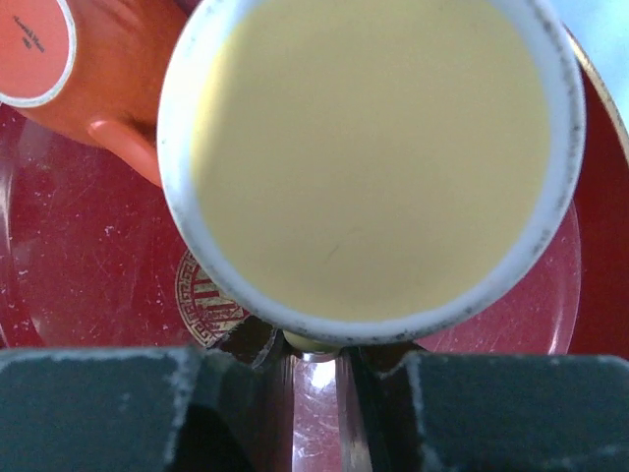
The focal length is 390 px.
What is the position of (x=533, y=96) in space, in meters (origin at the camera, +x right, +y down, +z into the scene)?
(0.037, -0.025, 0.067)

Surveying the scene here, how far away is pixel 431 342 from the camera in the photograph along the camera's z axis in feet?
0.550

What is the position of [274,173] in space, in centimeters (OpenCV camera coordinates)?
(-0.8, -1.2, 7.2)

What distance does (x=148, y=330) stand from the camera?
187mm

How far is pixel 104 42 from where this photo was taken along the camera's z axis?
10.9cm

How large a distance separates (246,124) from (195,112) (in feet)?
0.033

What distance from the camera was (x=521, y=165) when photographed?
0.068m

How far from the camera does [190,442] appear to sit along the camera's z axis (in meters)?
0.037

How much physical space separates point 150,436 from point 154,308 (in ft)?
0.547

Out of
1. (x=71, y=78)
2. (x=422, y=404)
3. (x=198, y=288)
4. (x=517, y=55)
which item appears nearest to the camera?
(x=422, y=404)

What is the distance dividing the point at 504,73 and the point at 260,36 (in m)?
0.044

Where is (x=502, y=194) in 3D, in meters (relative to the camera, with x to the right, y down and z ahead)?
(0.033, -0.008, 0.069)

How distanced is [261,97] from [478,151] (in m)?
0.040

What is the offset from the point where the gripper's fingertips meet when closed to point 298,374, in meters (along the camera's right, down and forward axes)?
(-0.008, 0.047, 0.030)

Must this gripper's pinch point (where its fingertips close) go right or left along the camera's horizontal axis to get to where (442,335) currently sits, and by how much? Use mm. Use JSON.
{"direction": "right", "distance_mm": 55}

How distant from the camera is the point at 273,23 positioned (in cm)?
6.8

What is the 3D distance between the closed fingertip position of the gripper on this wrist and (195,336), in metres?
0.074

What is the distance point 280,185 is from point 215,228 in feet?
0.050

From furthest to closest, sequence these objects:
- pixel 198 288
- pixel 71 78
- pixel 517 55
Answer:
pixel 198 288, pixel 71 78, pixel 517 55

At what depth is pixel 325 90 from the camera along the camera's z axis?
6.9cm

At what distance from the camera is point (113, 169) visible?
0.554 ft

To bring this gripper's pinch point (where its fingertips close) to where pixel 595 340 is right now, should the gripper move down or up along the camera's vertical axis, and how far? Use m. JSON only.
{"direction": "down", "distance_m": 0.023}

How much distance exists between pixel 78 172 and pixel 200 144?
0.433 ft

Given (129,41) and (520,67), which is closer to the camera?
(520,67)

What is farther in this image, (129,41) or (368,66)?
(129,41)

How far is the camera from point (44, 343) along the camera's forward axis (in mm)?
197
